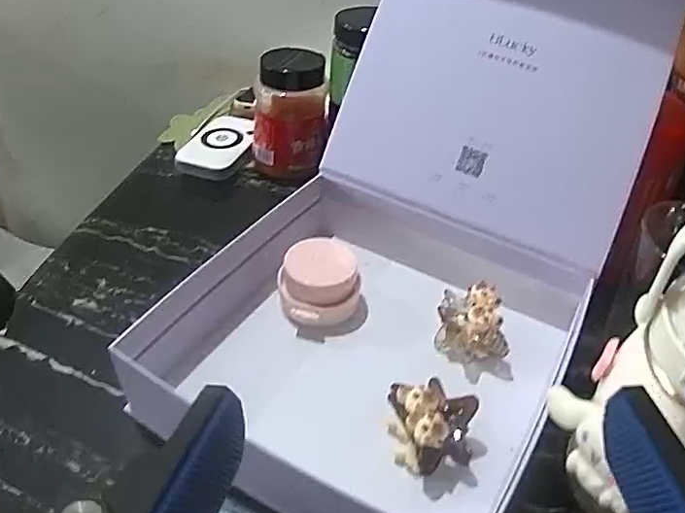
| the round pink compact real width | 5 cm |
| measured distance the round pink compact at 322,287 to the pale lilac box at 511,71 | 20 cm |
